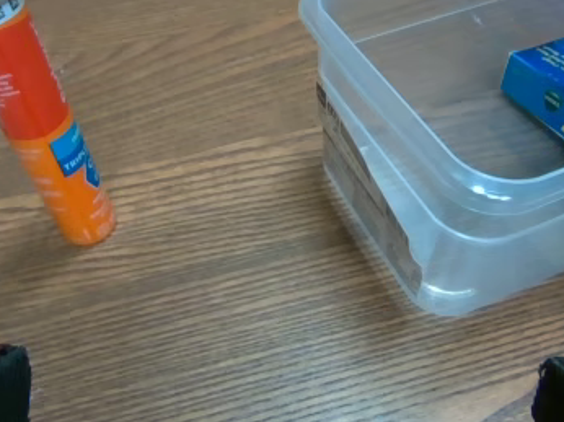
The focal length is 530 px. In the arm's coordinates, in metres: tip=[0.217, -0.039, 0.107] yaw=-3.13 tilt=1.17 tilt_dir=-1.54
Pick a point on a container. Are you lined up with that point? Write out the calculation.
Container: pixel (483, 209)
Going straight down, the gripper lands: below the image
Error right in the image ~ 0.064 m
Error up in the image ~ 0.067 m
Image right, in the arm's axes = (cos(yaw), sin(yaw)) = (cos(-3.13), sin(-3.13)) = (-1.000, -0.012)
Image up, in the arm's axes = (-sin(yaw), cos(yaw)) = (0.012, -1.000)
Move = error right * image right + error up * image up = 0.064 * (-1.000, -0.012) + 0.067 * (0.012, -1.000) = (-0.063, -0.068) m
New position = tip + move = (0.217, -0.039) + (-0.063, -0.068) = (0.154, -0.107) m
Distance to move = sqrt((-0.063)**2 + (-0.068)**2) = 0.093 m
Lined up (within 0.02 m)? 0.093 >= 0.02, so no
